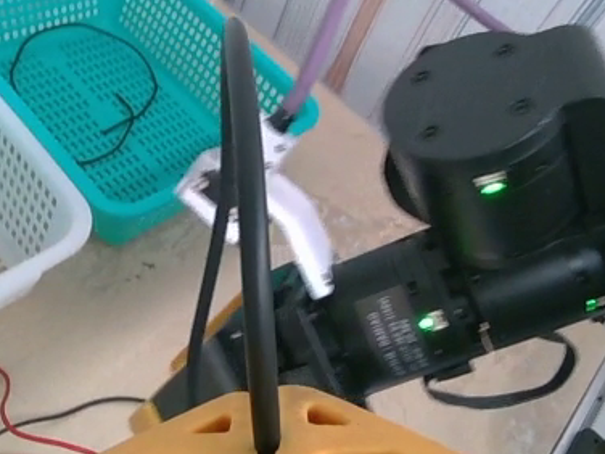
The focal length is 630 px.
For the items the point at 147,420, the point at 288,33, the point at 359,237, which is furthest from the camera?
the point at 288,33

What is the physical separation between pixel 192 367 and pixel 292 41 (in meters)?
0.75

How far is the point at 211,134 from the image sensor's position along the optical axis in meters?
0.70

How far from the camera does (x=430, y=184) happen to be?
0.641 ft

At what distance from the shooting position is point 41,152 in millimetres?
481

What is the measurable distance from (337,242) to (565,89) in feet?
1.63

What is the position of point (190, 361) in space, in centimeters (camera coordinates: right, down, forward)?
(-4.2, 5.0, 23.7)

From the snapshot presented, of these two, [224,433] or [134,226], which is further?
[134,226]

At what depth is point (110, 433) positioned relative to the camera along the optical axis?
0.48m

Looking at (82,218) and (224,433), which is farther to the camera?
(82,218)

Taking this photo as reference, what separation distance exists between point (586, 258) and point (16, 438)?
0.41 metres

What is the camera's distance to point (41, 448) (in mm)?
457

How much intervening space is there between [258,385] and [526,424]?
60.9 centimetres

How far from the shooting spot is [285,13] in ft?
2.94

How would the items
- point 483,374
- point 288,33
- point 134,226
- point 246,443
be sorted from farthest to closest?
point 288,33, point 483,374, point 134,226, point 246,443

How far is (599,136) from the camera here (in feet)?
0.61

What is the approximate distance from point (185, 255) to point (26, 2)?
0.34m

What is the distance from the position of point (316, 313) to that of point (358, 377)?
32 millimetres

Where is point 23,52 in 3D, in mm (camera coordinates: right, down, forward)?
(-315, -196, 675)

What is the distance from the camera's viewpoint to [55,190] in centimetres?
47.2

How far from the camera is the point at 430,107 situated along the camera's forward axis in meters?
0.20

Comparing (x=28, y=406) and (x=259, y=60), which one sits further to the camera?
(x=259, y=60)

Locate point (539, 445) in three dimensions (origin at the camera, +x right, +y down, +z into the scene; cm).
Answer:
(22.0, 20.2, 60.9)
